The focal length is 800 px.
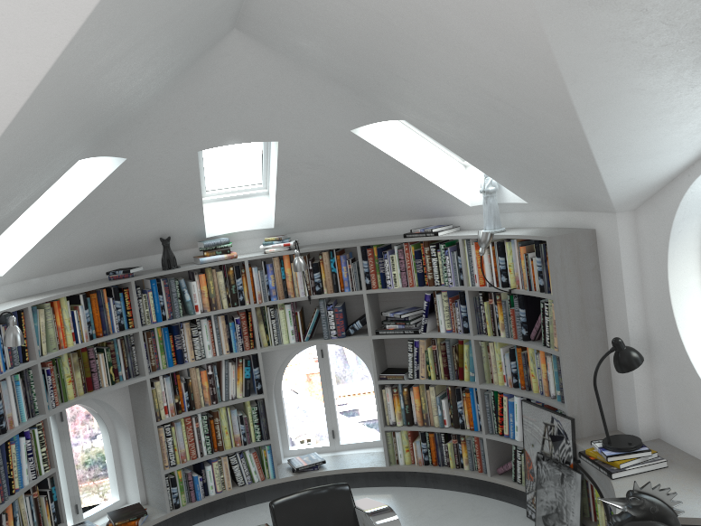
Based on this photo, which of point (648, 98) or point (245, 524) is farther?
point (245, 524)

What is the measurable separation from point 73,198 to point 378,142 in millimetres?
2100

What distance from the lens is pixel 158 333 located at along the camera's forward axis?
250 inches

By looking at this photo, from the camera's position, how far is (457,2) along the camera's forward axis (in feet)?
9.04

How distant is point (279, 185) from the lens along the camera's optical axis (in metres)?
6.19

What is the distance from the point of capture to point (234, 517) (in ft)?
21.5

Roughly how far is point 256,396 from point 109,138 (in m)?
2.76

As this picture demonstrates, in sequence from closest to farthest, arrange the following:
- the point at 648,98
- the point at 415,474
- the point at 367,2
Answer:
the point at 367,2 < the point at 648,98 < the point at 415,474

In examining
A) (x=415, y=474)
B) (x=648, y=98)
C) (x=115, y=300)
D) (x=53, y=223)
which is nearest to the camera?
(x=648, y=98)

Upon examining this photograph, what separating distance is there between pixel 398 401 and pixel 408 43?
379cm

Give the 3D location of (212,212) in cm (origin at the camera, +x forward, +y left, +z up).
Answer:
(666, 115, 42)

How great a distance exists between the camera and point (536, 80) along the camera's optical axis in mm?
3206

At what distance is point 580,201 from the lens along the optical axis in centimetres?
513

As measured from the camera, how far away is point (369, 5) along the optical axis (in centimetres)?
319

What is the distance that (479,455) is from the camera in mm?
6317

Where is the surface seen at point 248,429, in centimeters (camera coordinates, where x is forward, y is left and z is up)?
(671, 84, -138)

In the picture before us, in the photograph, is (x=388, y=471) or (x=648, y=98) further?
(x=388, y=471)

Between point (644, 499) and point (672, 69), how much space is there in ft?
6.25

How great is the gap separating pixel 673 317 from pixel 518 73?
2.30 m

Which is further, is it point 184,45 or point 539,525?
point 539,525

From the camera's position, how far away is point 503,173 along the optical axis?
5278mm

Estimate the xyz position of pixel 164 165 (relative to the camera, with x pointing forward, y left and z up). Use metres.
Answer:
(5.53, 1.29, 0.67)

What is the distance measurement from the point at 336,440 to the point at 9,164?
4.70 meters
